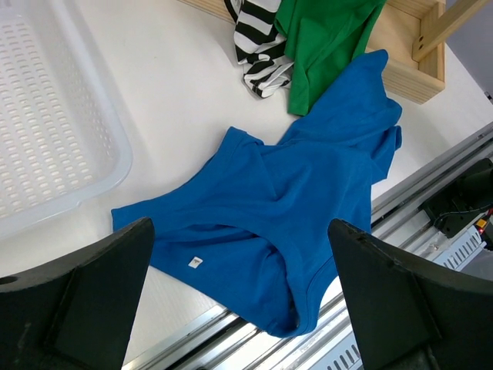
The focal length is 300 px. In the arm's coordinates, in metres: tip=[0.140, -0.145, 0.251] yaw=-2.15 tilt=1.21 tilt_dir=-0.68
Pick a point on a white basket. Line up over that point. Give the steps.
White basket: at (65, 152)
Going straight down, the gripper lands at: (195, 263)
Gap right in the picture ≈ -0.168 m
Gap up in the picture ≈ 0.128 m
Picture right, in the arm's axes = (cos(yaw), sin(yaw)) = (cos(-2.15), sin(-2.15)) = (-0.547, -0.837)
Picture up, in the arm's axes = (-sin(yaw), cos(yaw)) = (0.837, -0.547)
Move = gap right × picture right + gap up × picture up = -0.168 × (-0.547, -0.837) + 0.128 × (0.837, -0.547) = (0.199, 0.071) m
Goal = tip + move = (0.140, -0.145) + (0.199, 0.071) = (0.339, -0.074) m
Distance to move = √(0.199² + 0.071²) = 0.211 m
Lined up before the move (within 0.02 m)? 0.211 ≥ 0.02, so no
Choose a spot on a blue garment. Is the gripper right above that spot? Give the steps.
Blue garment: at (247, 223)
Going straight down, the gripper lands at: (195, 263)
Gap right in the picture ≈ 0.062 m
Gap up in the picture ≈ 0.053 m
Picture right, in the arm's axes = (cos(yaw), sin(yaw)) = (cos(-2.15), sin(-2.15)) = (-0.547, -0.837)
Picture up, in the arm's axes = (-sin(yaw), cos(yaw)) = (0.837, -0.547)
Move = gap right × picture right + gap up × picture up = 0.062 × (-0.547, -0.837) + 0.053 × (0.837, -0.547) = (0.010, -0.081) m
Goal = tip + move = (0.140, -0.145) + (0.010, -0.081) = (0.150, -0.226) m
Distance to move = √(0.010² + (-0.081)²) = 0.082 m
Lined up (within 0.02 m)? 0.082 ≥ 0.02, so no
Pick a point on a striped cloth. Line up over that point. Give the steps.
Striped cloth: at (259, 44)
Going straight down, the gripper lands at: (195, 263)
Gap right in the picture ≈ 0.067 m
Gap up in the picture ≈ 0.314 m
Picture right, in the arm's axes = (cos(yaw), sin(yaw)) = (cos(-2.15), sin(-2.15)) = (-0.547, -0.837)
Picture up, in the arm's axes = (-sin(yaw), cos(yaw)) = (0.837, -0.547)
Move = gap right × picture right + gap up × picture up = 0.067 × (-0.547, -0.837) + 0.314 × (0.837, -0.547) = (0.226, -0.228) m
Goal = tip + move = (0.140, -0.145) + (0.226, -0.228) = (0.366, -0.373) m
Distance to move = √(0.226² + (-0.228)²) = 0.321 m
Lined up before the move (within 0.02 m)? 0.321 ≥ 0.02, so no
